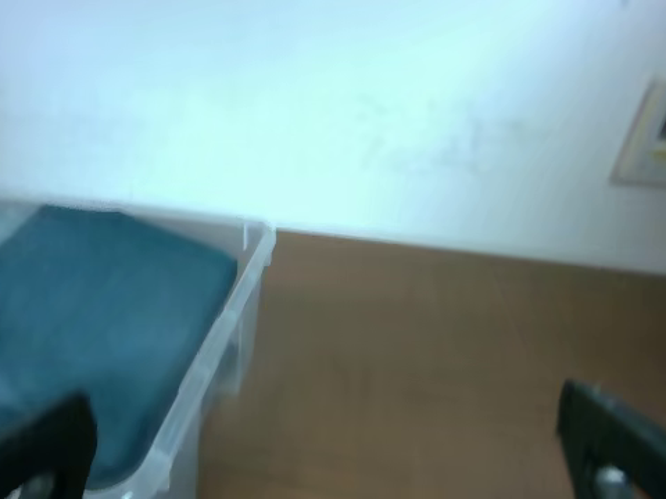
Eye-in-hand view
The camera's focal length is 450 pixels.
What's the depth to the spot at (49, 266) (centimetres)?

33.1 cm

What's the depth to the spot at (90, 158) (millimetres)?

664 mm

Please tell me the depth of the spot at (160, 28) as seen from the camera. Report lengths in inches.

22.4 in

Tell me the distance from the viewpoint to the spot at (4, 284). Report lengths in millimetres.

310 mm

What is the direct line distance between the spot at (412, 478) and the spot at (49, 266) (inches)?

12.8 in

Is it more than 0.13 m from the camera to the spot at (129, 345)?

yes

